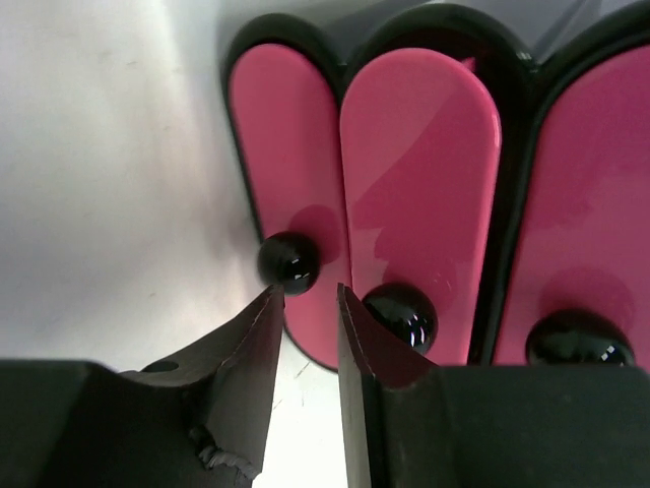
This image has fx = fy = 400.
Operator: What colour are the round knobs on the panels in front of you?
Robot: Black
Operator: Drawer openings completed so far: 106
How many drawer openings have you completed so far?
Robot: I have completed 106 drawer openings so far.
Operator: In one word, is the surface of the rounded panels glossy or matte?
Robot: Glossy
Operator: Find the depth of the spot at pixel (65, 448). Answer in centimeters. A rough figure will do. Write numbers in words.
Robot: Three centimetres
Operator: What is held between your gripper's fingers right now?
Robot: Nothing
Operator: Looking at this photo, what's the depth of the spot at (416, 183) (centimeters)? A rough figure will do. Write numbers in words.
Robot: Thirteen centimetres
